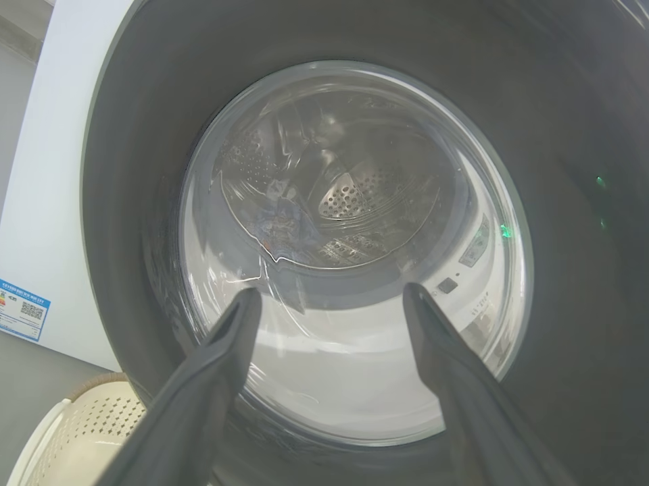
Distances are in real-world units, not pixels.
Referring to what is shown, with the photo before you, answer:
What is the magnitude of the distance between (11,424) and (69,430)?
8.2cm

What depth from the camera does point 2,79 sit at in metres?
0.836

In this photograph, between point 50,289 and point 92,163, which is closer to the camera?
point 92,163

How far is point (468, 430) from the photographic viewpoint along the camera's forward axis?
0.191 ft

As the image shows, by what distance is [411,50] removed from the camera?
0.197 meters

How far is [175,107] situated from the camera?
0.282 m

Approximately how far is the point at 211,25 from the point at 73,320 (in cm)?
44.0

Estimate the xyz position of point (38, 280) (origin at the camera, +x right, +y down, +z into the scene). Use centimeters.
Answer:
(-36.3, 4.8, 42.5)

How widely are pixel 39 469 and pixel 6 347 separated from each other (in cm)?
21.8

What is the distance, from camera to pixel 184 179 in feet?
1.066

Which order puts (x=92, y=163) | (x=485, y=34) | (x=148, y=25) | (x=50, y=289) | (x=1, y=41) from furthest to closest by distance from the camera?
1. (x=1, y=41)
2. (x=50, y=289)
3. (x=92, y=163)
4. (x=148, y=25)
5. (x=485, y=34)

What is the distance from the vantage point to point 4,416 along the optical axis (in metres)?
0.431

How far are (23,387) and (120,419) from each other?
14.4cm

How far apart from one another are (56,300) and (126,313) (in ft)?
0.616

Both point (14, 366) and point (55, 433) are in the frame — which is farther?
point (14, 366)

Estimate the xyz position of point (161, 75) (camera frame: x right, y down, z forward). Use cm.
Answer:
(-12.5, -13.0, 26.4)

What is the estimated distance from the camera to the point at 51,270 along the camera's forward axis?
415 millimetres

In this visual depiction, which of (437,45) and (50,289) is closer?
(437,45)

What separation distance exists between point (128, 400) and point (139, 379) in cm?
15.9

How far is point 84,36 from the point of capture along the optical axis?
28.1 centimetres

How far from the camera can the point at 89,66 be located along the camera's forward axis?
0.292m

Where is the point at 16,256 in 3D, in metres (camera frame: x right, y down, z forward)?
(-0.371, 0.016, 0.404)

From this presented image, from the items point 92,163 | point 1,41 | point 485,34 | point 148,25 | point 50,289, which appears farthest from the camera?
point 1,41
